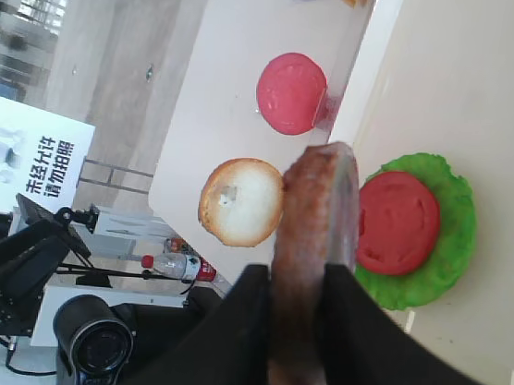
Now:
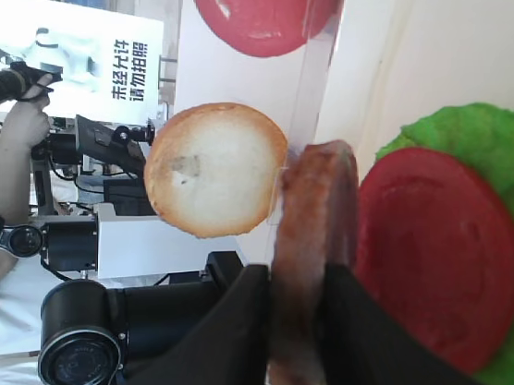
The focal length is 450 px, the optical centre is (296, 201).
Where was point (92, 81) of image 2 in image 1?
[8, 172]
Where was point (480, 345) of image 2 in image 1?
[413, 247]
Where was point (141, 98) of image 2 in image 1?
[57, 194]
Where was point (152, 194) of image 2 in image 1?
[206, 207]
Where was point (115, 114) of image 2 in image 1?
hidden
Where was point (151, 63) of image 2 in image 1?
[74, 162]
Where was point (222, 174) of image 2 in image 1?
[247, 202]
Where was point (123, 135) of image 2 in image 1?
[66, 215]
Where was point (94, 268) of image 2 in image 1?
[26, 334]
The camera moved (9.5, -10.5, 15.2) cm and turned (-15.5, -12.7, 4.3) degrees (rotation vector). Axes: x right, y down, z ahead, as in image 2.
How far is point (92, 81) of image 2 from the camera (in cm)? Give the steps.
In image 1: (8, 172)
Lens distortion: small
Corrected for the turn = (8, 172) rotated by (15.5, 12.7, -4.3) degrees = (118, 72)
Disparity in x = 118 - 92 = 26 px
Pixels from centre = 118 - 296 = -178 px
Depth = (focal length · move right - pixels from centre · move ahead) / disparity = (450 · 9.5 - (-178) · 15.2) / 26 = (4275 - (-2705.6)) / 26 = 6980.6 / 26 = 268.5 cm
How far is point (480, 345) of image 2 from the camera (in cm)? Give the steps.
In image 1: (413, 247)
Lens distortion: small
Corrected for the turn = (413, 247) rotated by (15.5, 12.7, -4.3) degrees = (529, 109)
Disparity in y = 109 - 345 = -236 px
Pixels from centre = 109 - 201 = -92 px
Depth = (focal length · move down - pixels from centre · move ahead) / disparity = (450 · (-10.5) - (-92) · 15.2) / (-236) = (-4725 - (-1398.4)) / (-236) = -3326.6 / (-236) = 14.1 cm
